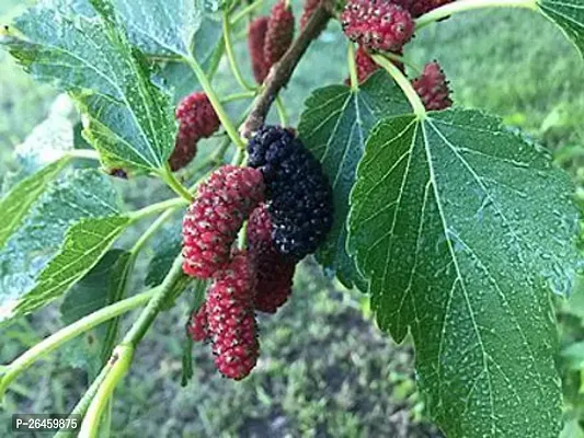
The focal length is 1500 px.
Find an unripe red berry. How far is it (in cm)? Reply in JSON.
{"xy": [233, 318], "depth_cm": 29.0}
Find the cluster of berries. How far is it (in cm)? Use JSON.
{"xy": [268, 250], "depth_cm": 30.7}
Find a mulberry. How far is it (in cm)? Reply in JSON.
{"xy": [293, 191], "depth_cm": 30.3}
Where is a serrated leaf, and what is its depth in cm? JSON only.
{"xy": [344, 150], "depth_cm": 32.5}
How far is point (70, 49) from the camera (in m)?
0.294
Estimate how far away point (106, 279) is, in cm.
35.6
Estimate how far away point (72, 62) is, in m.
0.293
